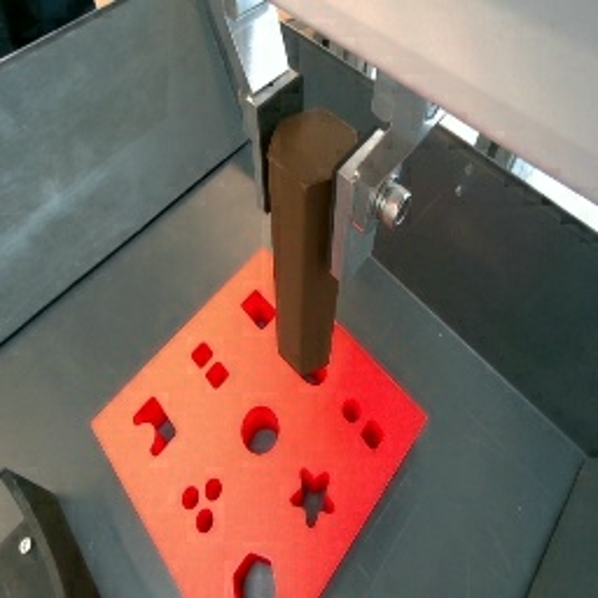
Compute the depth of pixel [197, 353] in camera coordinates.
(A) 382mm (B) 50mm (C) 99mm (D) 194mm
A
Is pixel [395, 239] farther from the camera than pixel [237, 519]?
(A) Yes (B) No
A
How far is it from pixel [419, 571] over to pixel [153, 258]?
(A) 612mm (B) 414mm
B
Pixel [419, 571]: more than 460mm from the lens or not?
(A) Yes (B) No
B
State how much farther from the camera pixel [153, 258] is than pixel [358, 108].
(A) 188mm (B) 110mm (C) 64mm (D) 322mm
B
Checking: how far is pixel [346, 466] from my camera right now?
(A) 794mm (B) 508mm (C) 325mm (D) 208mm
C
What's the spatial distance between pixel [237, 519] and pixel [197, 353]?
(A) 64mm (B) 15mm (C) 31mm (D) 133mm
D
